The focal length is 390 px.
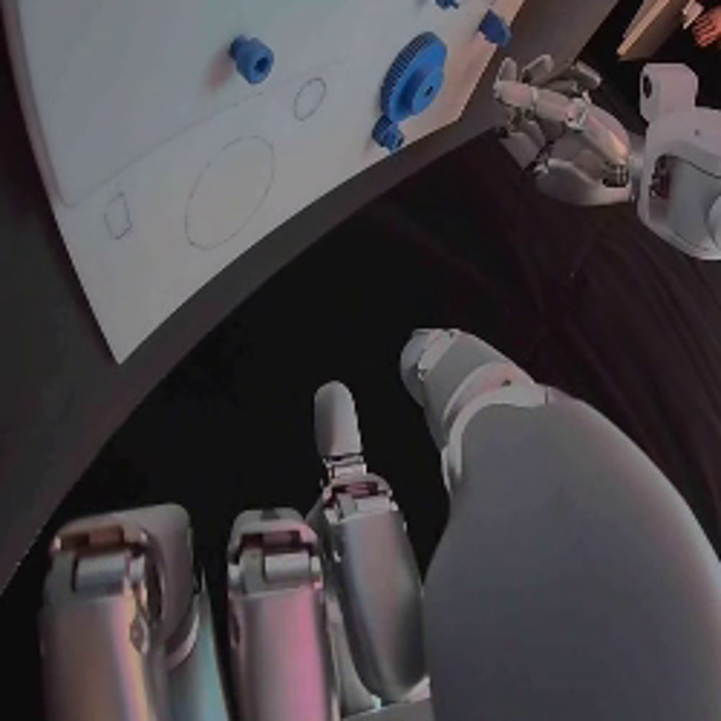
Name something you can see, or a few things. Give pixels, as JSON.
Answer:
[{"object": "board", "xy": [139, 15]}]

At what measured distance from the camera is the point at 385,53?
9.57 inches

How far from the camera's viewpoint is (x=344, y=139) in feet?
0.947

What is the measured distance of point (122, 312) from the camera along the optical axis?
206 mm

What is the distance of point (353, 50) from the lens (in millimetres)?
220

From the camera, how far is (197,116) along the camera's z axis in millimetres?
156

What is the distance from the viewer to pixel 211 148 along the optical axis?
19.0cm

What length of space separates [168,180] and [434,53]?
19.7 centimetres

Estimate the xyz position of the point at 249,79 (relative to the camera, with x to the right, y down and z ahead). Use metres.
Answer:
(-0.046, -0.090, 0.143)

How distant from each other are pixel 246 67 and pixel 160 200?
0.072m

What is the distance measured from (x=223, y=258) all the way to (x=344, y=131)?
0.112 m

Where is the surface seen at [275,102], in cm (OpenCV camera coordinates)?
(-5.0, -11.5, 20.5)

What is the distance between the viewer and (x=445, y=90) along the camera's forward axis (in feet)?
1.154

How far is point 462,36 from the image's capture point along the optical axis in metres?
0.295
